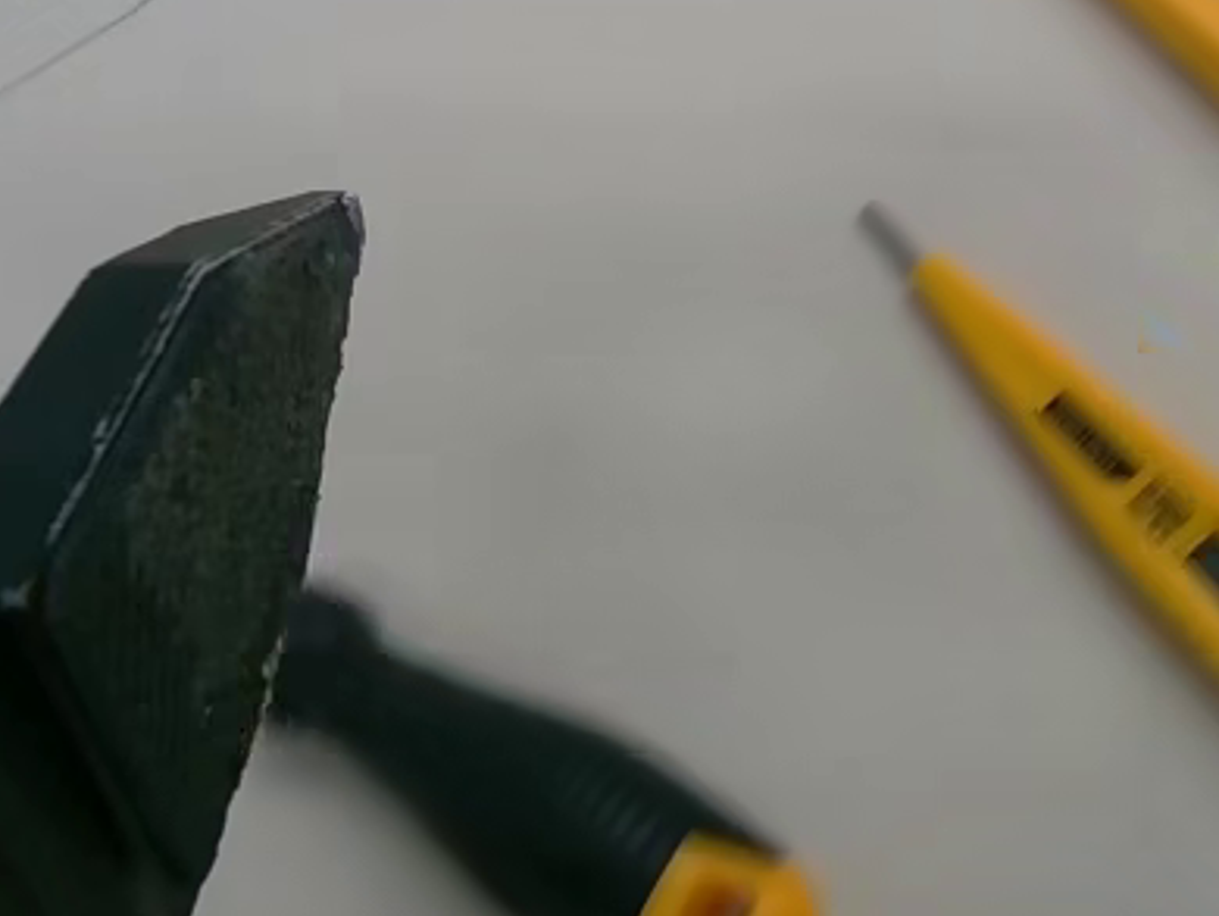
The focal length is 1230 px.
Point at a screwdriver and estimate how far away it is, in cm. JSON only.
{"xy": [561, 817], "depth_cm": 16.1}
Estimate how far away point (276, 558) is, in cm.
8.0
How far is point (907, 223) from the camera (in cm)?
21.6
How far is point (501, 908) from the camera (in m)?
0.167
